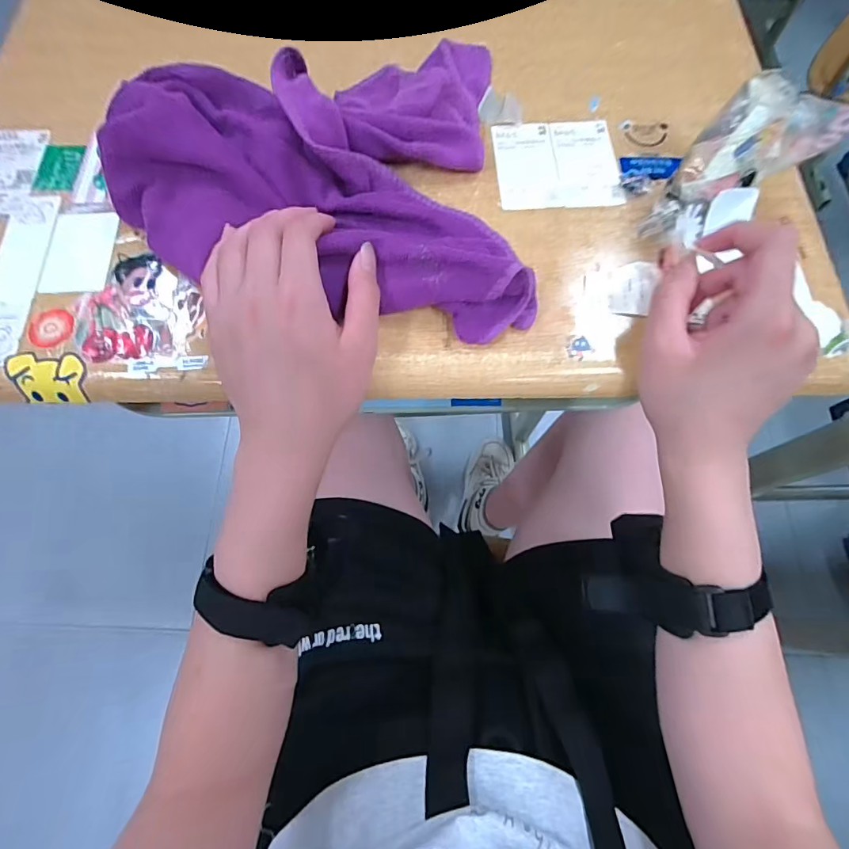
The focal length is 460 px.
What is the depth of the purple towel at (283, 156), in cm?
28.5
